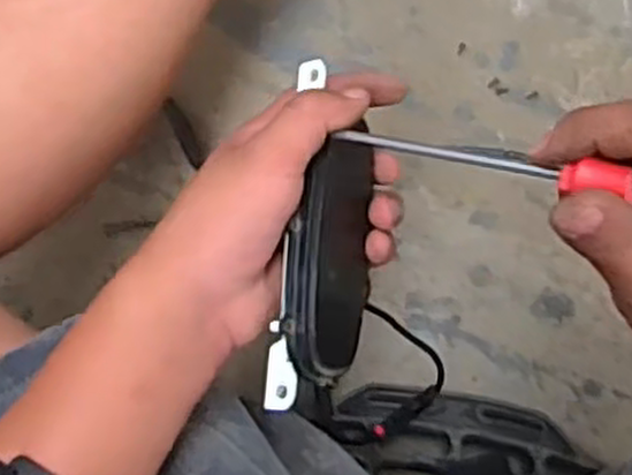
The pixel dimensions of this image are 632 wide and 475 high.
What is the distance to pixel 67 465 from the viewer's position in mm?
358

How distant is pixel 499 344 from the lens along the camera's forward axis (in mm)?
627

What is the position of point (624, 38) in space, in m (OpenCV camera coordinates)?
(0.205, -0.132, 0.596)

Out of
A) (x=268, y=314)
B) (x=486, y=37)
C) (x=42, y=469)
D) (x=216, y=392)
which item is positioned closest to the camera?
(x=42, y=469)

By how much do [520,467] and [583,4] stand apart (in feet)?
1.036

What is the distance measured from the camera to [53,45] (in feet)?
1.397

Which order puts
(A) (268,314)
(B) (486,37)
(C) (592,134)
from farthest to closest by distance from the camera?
(B) (486,37) > (A) (268,314) > (C) (592,134)

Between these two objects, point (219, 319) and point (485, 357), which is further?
point (485, 357)

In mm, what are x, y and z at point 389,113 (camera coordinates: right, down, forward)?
(51, -85, 617)

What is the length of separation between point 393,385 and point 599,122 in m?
0.350

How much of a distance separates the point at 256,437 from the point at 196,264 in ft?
0.375

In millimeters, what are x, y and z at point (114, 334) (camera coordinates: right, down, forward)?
(-83, 40, 369)

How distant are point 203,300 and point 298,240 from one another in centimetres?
5.0

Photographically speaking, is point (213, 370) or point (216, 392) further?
point (216, 392)

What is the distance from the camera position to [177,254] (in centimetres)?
37.5

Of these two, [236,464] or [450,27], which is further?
[450,27]

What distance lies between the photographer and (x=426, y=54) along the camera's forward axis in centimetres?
60.8

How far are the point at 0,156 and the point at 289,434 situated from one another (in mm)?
208

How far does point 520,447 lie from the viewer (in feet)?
1.983

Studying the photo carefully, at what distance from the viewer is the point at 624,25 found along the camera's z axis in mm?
594

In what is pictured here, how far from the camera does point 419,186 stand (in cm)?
61.8

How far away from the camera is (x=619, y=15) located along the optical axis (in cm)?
59.4

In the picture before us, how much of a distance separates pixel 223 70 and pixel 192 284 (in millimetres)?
268
